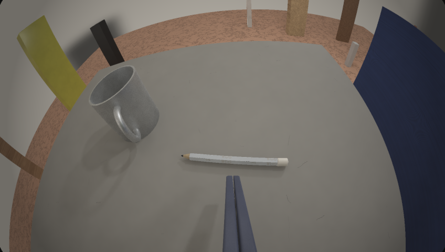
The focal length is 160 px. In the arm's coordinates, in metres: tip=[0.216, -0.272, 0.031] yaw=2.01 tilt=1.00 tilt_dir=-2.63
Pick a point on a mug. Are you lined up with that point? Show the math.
Mug: at (127, 101)
Going straight down, the gripper lands at: (234, 185)
Error right in the picture ~ -0.136 m
Error up in the picture ~ 0.086 m
Picture right, in the arm's axes = (cos(yaw), sin(yaw)) = (cos(2.01), sin(2.01)) = (-0.425, 0.905)
Picture up, in the arm's axes = (-sin(yaw), cos(yaw)) = (-0.905, -0.425)
Move = error right * picture right + error up * picture up = -0.136 * (-0.425, 0.905) + 0.086 * (-0.905, -0.425) = (-0.020, -0.160) m
New position = tip + move = (0.216, -0.272) + (-0.020, -0.160) = (0.196, -0.432) m
Length of the move = sqrt((-0.020)**2 + (-0.160)**2) = 0.161 m
Lined up (within 0.02 m)? 0.161 >= 0.02, so no
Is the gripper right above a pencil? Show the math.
Pencil: at (237, 159)
Going straight down, the gripper lands at: (234, 185)
Error right in the picture ~ 0.006 m
Error up in the picture ~ 0.031 m
Picture right, in the arm's axes = (cos(yaw), sin(yaw)) = (cos(2.01), sin(2.01)) = (-0.425, 0.905)
Picture up, in the arm's axes = (-sin(yaw), cos(yaw)) = (-0.905, -0.425)
Move = error right * picture right + error up * picture up = 0.006 * (-0.425, 0.905) + 0.031 * (-0.905, -0.425) = (-0.031, -0.008) m
New position = tip + move = (0.216, -0.272) + (-0.031, -0.008) = (0.185, -0.280) m
Length of the move = sqrt((-0.031)**2 + (-0.008)**2) = 0.032 m
Lined up (within 0.02 m)? 0.032 >= 0.02, so no
